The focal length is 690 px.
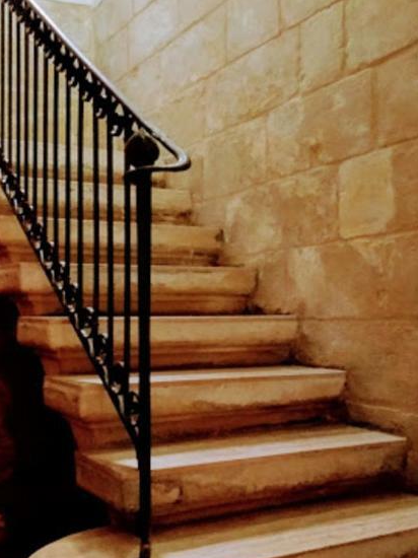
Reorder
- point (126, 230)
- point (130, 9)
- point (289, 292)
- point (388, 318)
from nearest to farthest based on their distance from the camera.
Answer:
point (126, 230) → point (388, 318) → point (289, 292) → point (130, 9)

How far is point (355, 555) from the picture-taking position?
5.96 feet

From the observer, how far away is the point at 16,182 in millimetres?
2844

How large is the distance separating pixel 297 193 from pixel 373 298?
652mm

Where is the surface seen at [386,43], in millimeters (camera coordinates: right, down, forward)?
(629, -833, 2503)

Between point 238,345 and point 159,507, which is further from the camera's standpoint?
point 238,345

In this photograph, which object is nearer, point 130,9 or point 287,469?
point 287,469

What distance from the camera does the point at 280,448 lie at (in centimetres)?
213

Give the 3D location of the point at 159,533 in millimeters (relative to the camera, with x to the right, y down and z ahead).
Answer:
(-135, 694, 1854)

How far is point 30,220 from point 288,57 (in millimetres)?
1302

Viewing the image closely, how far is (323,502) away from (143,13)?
3314 mm

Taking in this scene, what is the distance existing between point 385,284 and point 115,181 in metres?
1.97

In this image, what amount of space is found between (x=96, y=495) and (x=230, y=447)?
17.3 inches

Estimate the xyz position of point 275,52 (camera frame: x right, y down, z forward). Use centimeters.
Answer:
(29, -100, 312)

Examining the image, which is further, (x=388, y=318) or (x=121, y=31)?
(x=121, y=31)

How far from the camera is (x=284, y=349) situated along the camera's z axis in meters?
2.87

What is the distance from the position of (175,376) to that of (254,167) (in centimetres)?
123

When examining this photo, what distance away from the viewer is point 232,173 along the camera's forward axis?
11.1 feet

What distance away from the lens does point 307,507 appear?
82.5 inches

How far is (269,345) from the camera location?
282 cm

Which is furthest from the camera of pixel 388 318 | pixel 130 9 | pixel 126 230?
pixel 130 9

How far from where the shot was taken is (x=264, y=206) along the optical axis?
10.3 ft

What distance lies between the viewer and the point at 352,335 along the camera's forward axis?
102 inches
